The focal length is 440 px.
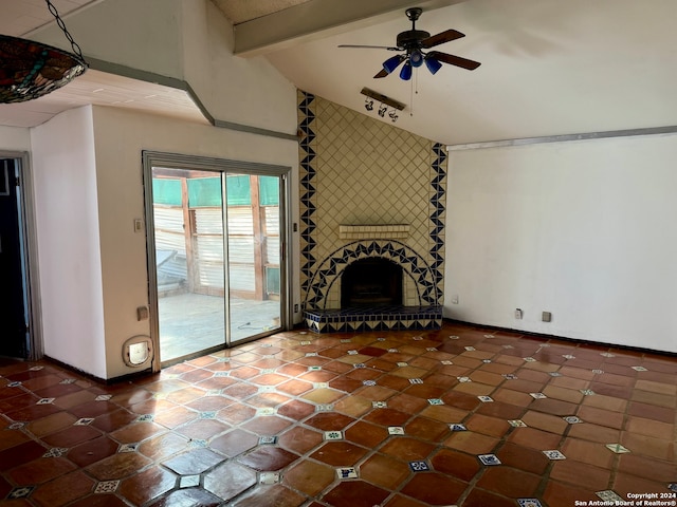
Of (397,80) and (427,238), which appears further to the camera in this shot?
(427,238)

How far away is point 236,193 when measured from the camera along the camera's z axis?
467 cm

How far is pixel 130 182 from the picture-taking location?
373 cm

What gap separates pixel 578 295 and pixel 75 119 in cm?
522

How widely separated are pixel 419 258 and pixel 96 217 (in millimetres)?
3751

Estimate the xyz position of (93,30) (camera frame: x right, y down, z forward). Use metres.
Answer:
(-1.45, -1.32, 2.59)

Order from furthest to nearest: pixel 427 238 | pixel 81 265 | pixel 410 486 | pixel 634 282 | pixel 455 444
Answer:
pixel 427 238 → pixel 634 282 → pixel 81 265 → pixel 455 444 → pixel 410 486

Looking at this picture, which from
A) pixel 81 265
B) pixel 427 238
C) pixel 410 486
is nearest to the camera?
pixel 410 486

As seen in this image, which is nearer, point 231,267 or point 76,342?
point 76,342

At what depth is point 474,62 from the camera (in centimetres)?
304

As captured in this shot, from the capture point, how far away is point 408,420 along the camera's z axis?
10.1 ft

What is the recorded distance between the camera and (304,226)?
5.41m

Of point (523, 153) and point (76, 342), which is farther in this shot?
point (523, 153)

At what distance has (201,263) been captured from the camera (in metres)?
4.47

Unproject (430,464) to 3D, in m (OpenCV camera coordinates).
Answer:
(0.53, 1.23, 2.56)

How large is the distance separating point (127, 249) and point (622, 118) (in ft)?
15.5

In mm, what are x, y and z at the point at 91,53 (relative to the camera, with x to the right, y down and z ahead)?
(-1451, -1178, 2580)

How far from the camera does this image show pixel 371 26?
11.7 feet

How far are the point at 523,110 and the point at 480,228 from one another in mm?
1561

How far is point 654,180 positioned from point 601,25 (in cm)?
210

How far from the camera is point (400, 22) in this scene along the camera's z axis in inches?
134

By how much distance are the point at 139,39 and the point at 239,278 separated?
2.57 meters

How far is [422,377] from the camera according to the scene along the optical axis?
152 inches
